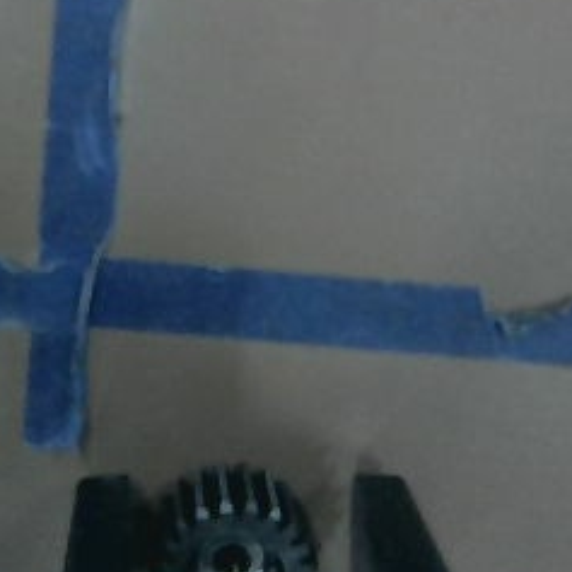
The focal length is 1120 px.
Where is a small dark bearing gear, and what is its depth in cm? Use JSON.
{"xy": [235, 570], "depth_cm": 15.3}
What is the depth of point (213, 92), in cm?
14.7
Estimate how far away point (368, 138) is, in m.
0.148
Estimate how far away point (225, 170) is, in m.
0.149
